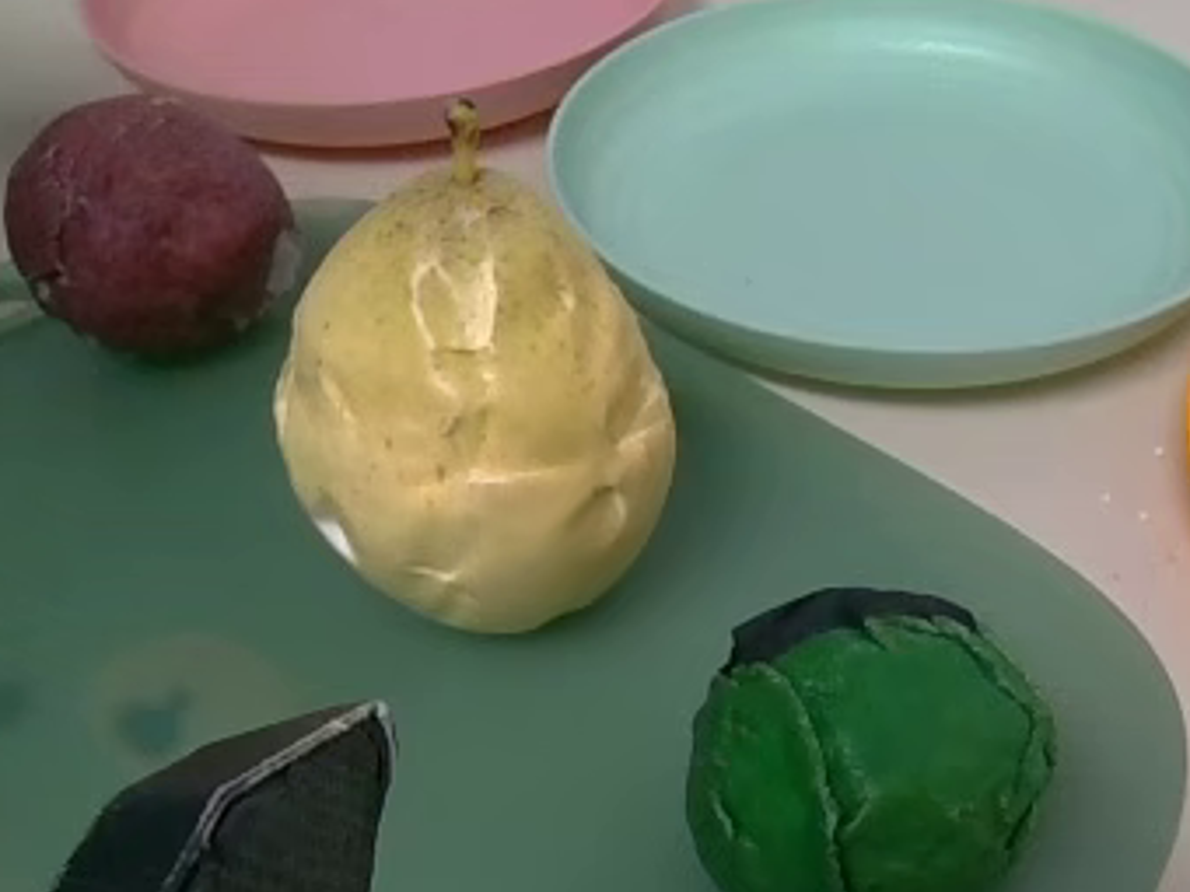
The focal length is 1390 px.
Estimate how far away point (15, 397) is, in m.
0.325
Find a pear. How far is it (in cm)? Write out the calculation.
Pixel: (474, 418)
Edge pixels: (338, 250), (613, 580)
Span in pixels = sqrt((613 - 338)^2 + (580 - 250)^2) = 430 px
True span ≈ 7.4 cm
Distance = focal length * true span / span in pixels = 1390 * 7.4 / 430 = 23.9 cm
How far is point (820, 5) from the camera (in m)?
0.436
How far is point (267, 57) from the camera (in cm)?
44.6
